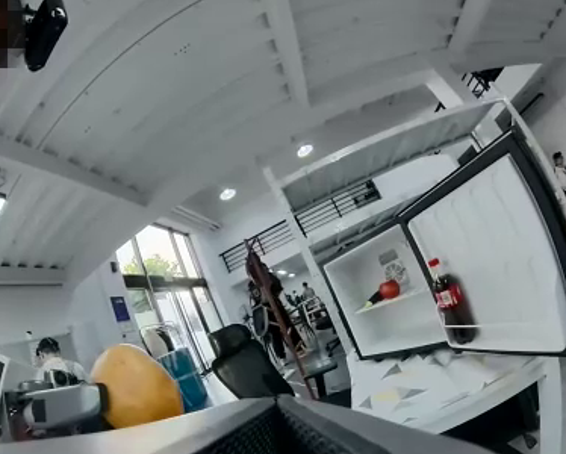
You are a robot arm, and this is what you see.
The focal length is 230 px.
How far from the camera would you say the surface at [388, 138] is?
1.43 m.
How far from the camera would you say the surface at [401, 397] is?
0.47 m.
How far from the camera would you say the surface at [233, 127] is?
2.26 m.
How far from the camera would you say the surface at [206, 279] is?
6.56 m.
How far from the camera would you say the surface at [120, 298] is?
3.40 m.
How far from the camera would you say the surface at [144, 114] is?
1.64 m.
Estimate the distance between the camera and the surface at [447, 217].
0.51 m.
